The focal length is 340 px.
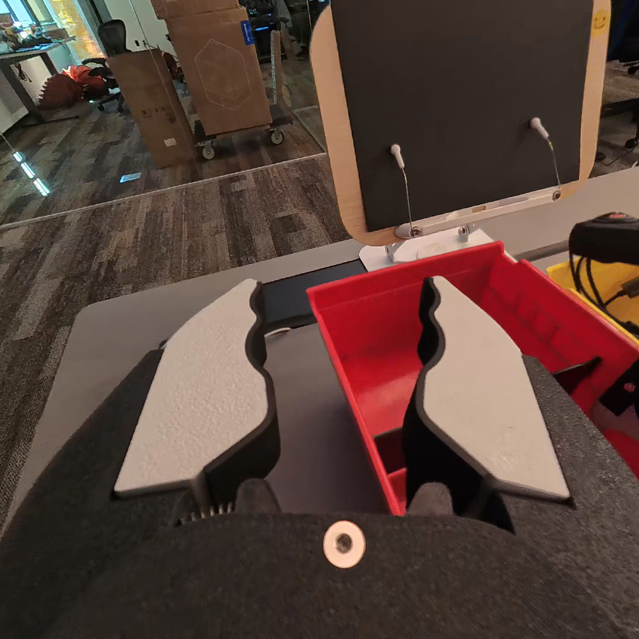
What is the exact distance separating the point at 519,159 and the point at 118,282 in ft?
6.54

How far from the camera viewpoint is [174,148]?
9.429 ft

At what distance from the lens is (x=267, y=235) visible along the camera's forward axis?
6.563 ft

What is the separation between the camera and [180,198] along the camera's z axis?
2506 millimetres

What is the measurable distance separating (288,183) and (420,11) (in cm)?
224.5

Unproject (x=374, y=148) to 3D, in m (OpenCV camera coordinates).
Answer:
(0.060, -0.182, 0.352)

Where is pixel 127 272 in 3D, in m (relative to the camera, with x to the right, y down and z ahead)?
(-1.024, -0.265, 1.959)

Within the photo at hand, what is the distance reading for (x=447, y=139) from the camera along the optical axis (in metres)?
0.36

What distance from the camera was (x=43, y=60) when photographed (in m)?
4.92

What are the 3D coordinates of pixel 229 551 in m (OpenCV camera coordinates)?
(-0.012, 0.032, 0.051)

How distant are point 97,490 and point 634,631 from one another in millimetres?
82

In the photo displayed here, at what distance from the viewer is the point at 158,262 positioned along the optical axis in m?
1.97

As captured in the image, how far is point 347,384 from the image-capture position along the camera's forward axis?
241mm

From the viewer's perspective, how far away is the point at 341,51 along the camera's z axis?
31.5 centimetres

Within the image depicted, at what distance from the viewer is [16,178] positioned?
10.670ft

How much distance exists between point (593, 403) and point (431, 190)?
263 millimetres
